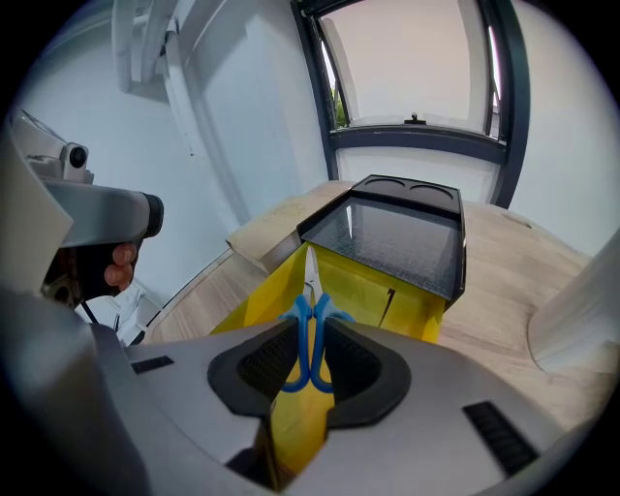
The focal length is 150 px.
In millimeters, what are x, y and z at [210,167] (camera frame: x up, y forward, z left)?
(558, 836, 712)

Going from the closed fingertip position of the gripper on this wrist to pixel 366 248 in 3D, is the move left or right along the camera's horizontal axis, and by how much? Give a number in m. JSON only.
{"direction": "right", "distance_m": 0.074}

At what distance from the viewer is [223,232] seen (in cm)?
138.2

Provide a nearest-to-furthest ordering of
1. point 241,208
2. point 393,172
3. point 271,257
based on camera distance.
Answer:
point 271,257, point 393,172, point 241,208

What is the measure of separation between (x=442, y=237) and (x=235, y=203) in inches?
57.90

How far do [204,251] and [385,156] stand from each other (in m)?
1.699

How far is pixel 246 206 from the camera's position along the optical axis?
125.4 cm

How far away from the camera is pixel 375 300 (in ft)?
0.577

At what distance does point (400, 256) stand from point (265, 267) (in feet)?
0.651

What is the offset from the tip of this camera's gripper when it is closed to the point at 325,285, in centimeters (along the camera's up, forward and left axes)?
(-0.5, 10.5, -2.8)

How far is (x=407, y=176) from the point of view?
25.94 inches

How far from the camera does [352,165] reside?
0.810m

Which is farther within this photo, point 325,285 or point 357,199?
point 357,199

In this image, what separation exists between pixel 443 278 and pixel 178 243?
167.0 centimetres

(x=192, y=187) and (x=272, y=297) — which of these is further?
(x=192, y=187)

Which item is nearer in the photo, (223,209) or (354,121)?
(354,121)

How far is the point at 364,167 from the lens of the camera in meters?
0.772

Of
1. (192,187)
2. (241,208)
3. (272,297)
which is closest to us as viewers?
(272,297)

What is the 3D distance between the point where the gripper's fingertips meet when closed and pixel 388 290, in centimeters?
13.3

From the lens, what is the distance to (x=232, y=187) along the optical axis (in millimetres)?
1163

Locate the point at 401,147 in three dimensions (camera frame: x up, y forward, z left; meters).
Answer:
(0.490, 0.578, -0.445)

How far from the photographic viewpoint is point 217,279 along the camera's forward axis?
27.4 centimetres

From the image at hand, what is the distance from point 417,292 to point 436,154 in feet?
2.446

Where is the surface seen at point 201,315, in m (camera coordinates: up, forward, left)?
(-0.125, 0.212, 0.200)

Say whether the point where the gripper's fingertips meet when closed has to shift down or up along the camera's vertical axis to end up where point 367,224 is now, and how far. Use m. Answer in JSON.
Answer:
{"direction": "up", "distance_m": 0.086}

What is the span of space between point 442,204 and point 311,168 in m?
0.679

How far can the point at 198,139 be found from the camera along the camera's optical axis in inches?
27.38
